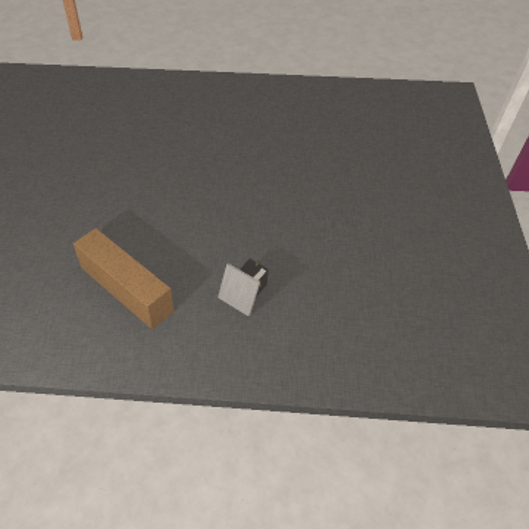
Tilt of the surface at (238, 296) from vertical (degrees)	22
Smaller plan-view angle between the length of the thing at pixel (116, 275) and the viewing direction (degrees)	53
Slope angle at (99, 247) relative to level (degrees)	0
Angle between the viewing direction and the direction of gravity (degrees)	39
